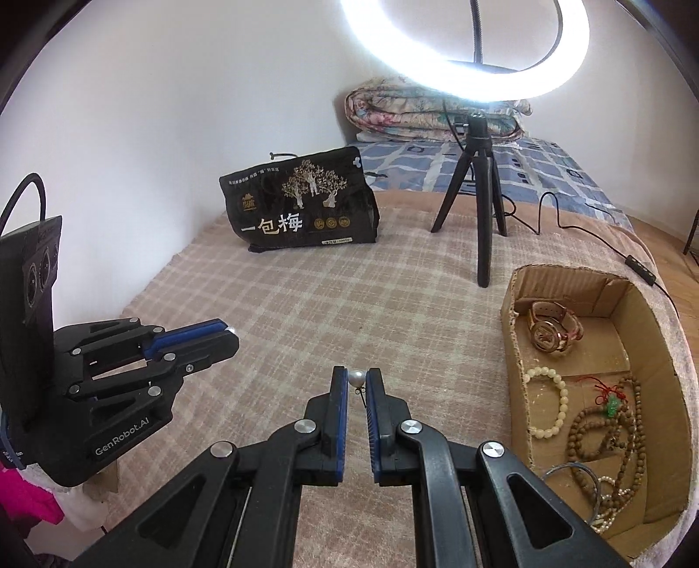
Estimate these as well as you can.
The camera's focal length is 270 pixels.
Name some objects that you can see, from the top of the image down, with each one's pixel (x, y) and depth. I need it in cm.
1. black tripod: [478, 152], 24.7 cm
2. black plastic food bag: [326, 198], 35.8 cm
3. gold wristwatch: [553, 327], 18.7 cm
4. white pearl necklace: [538, 433], 15.7 cm

